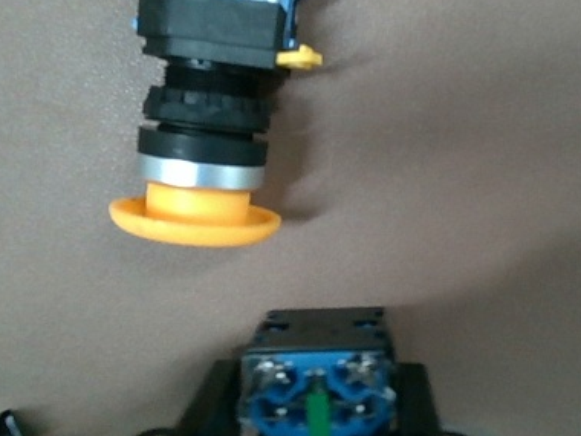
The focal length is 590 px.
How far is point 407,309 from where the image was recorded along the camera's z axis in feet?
0.526

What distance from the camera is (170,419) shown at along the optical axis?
178 millimetres

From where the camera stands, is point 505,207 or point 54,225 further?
point 54,225

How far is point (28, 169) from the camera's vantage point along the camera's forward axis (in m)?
0.169

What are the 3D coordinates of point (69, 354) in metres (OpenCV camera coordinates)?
(-0.062, 0.038, 0.179)

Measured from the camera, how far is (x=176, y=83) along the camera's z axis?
0.130 m

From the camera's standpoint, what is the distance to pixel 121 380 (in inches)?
7.01

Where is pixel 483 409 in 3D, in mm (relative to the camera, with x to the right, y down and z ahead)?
(54, 53, 163)

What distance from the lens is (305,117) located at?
154mm

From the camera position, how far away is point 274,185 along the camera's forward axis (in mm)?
159

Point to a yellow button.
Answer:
(321,415)

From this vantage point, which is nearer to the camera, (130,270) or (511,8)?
(511,8)

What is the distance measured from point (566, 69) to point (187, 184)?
97 mm

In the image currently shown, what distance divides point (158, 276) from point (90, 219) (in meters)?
0.024

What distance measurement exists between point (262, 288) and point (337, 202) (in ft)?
0.104

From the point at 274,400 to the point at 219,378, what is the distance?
17mm

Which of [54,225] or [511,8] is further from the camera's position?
[54,225]

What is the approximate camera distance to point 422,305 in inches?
6.27
